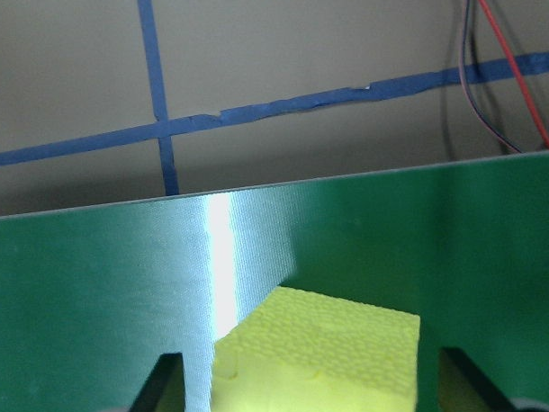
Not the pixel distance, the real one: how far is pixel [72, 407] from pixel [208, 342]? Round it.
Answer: ~10 centimetres
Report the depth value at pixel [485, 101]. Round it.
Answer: ~21 centimetres
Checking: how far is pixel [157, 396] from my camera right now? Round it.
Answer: ~12 centimetres
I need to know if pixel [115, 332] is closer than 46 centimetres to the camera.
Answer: yes
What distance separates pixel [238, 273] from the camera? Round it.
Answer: ~19 centimetres
